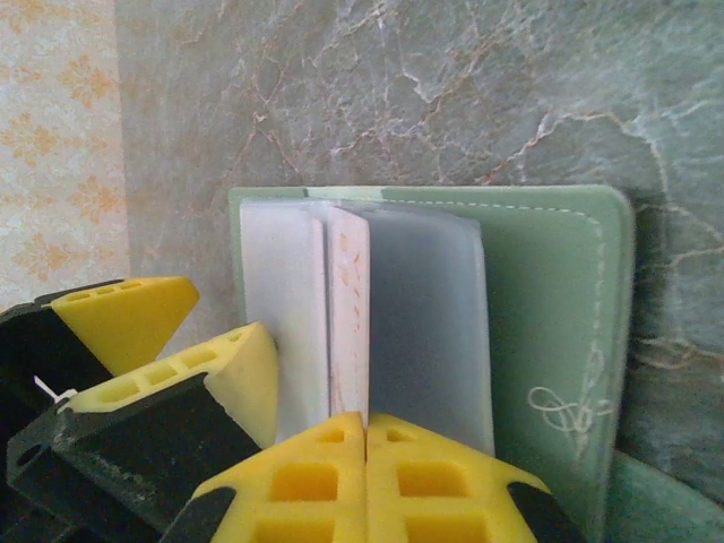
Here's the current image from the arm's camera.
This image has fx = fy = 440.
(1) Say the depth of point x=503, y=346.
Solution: 84 mm
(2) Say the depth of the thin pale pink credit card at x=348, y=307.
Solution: 97 mm
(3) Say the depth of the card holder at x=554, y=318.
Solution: 74 mm
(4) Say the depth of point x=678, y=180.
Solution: 60 mm
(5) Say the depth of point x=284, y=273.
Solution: 150 mm
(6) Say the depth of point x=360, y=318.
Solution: 90 mm
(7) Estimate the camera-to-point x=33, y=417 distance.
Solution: 160 mm
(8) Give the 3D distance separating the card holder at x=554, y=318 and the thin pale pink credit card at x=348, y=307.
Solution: 42 mm
